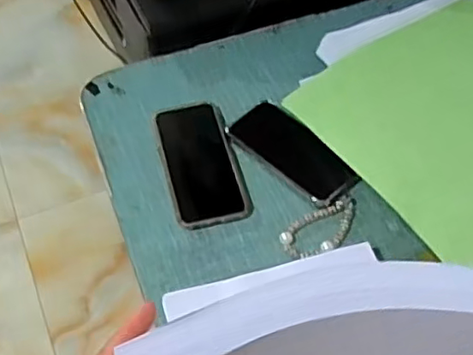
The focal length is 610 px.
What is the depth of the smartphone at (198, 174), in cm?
69.6
